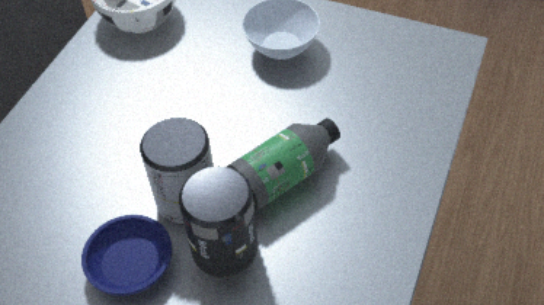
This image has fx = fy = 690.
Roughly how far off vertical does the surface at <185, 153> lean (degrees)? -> ~89°
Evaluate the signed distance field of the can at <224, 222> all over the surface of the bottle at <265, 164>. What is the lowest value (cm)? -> ~1.5 cm
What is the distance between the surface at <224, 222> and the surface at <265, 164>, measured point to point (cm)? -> ~12.0 cm
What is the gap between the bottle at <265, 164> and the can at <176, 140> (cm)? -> ~1.3 cm
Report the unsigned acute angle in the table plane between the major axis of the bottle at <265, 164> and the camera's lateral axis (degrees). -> ~38°
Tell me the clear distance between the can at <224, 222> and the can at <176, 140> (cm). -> ~0.9 cm
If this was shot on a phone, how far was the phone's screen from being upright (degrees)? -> ~52°
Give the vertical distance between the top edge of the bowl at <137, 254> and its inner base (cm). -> ~1.8 cm
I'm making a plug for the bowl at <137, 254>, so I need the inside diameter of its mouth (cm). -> ~8.6 cm
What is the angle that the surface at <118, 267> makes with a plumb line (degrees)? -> ~90°
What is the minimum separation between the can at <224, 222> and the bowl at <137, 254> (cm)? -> ~1.9 cm
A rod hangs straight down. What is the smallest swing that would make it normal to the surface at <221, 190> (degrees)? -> ~0°
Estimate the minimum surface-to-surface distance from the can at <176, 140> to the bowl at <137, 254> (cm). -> ~1.5 cm
